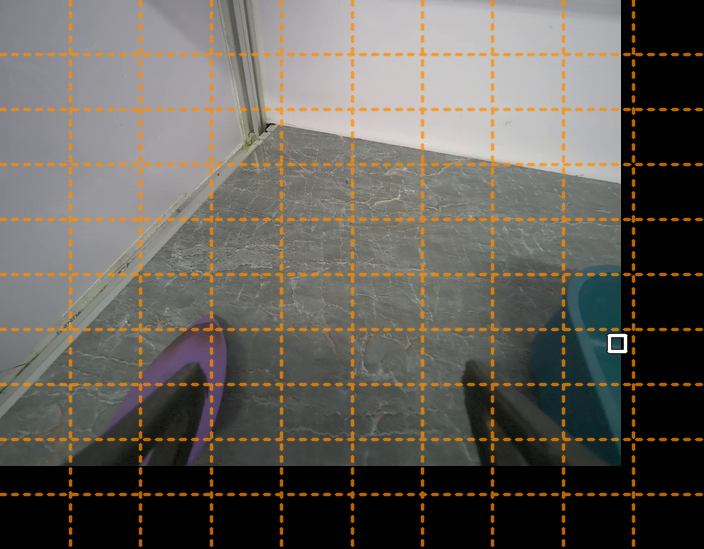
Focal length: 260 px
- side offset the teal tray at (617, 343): right: 20.8 cm
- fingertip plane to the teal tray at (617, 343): 7.0 cm
